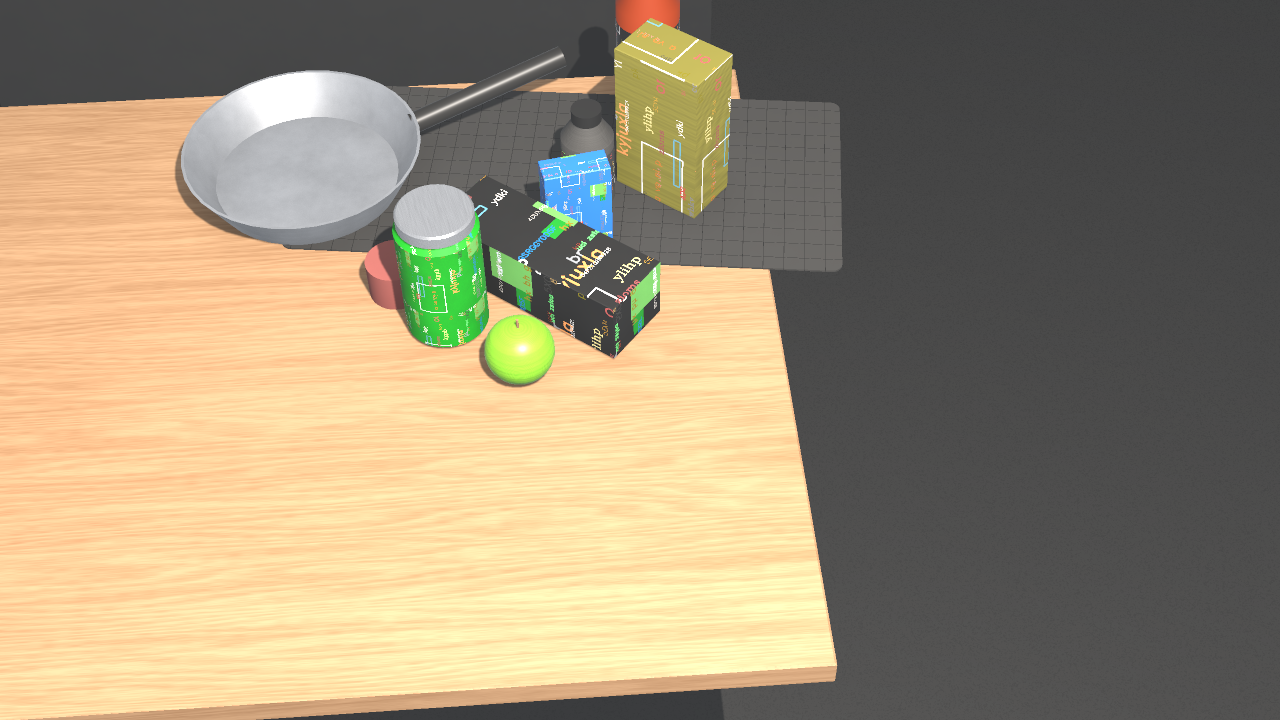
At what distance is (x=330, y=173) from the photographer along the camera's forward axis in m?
1.753

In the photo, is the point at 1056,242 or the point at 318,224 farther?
the point at 1056,242

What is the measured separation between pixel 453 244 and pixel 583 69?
81.9 centimetres

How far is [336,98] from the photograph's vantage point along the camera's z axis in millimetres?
1803

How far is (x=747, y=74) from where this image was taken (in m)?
3.130

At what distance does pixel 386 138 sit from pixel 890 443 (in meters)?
1.064

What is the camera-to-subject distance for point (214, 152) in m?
1.757

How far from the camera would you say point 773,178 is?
1.749m

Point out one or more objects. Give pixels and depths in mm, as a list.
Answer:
- pan (320, 149): 1777 mm
- box (579, 188): 1631 mm

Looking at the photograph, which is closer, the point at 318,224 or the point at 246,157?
the point at 318,224

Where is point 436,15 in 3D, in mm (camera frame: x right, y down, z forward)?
(-261, -441, 2184)

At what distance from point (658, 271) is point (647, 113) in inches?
6.72

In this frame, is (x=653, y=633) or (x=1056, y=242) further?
(x=1056, y=242)

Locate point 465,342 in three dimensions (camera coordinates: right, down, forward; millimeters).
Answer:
(-163, -16, 1595)

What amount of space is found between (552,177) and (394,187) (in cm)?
17.1

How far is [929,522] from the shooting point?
2459 millimetres

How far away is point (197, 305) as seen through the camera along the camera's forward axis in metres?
1.639

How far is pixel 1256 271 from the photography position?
2.788m
